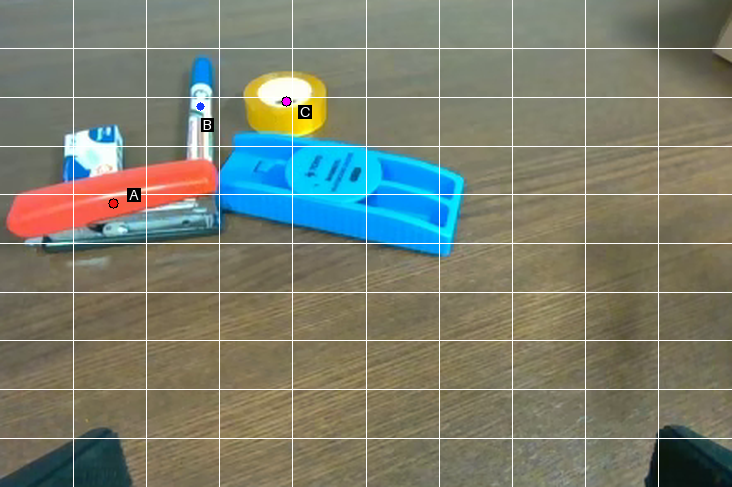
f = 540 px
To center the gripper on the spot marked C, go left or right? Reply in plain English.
left
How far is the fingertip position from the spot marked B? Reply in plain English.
Distance is 320 millimetres.
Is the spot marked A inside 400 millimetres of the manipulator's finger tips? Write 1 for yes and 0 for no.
1
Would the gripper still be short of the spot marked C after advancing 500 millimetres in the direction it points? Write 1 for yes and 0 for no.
0
